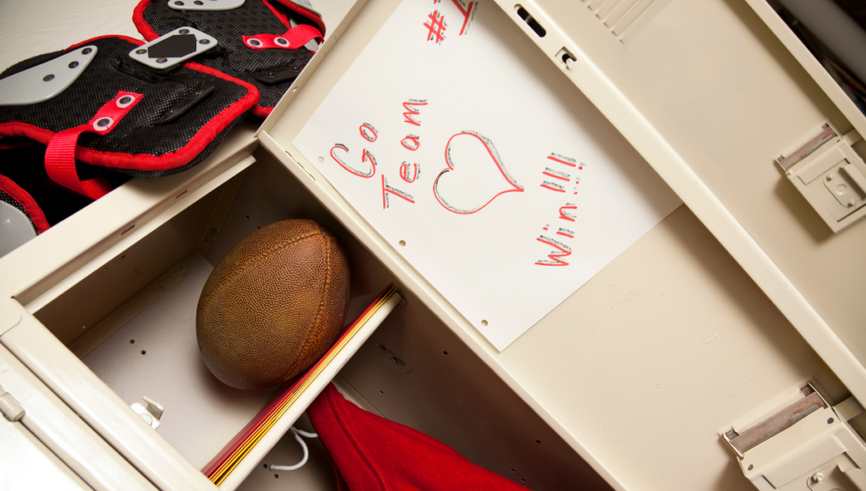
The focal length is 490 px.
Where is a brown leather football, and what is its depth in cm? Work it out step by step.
Position in the image: (274, 305)
Edges: (220, 379), (327, 230)
Apparent span = sqrt((327 - 220)**2 + (379 - 230)**2) = 183 px
Real span ~ 19.7 cm
Depth = focal length * real span / apparent span = 490 * 19.7 / 183 = 52.7 cm
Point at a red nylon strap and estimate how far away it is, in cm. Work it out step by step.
Position in the image: (70, 142)
Edges: (59, 184), (124, 92)
Apparent span = sqrt((124 - 59)**2 + (184 - 92)**2) = 113 px
Real span ~ 10.5 cm
Depth = focal length * real span / apparent span = 490 * 10.5 / 113 = 45.5 cm
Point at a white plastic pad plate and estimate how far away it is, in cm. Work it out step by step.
Position in the image: (173, 47)
Edges: (130, 57), (216, 38)
Apparent span = sqrt((216 - 130)**2 + (57 - 38)**2) = 88 px
Real span ~ 9.5 cm
Depth = focal length * real span / apparent span = 490 * 9.5 / 88 = 52.9 cm
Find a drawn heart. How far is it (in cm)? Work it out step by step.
Position in the image: (472, 174)
Edges: (461, 213), (482, 135)
Apparent span = sqrt((482 - 461)**2 + (213 - 135)**2) = 81 px
Real span ~ 7.9 cm
Depth = focal length * real span / apparent span = 490 * 7.9 / 81 = 47.8 cm
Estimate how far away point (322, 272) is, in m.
0.532
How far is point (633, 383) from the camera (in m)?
0.500
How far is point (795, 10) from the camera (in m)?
0.445
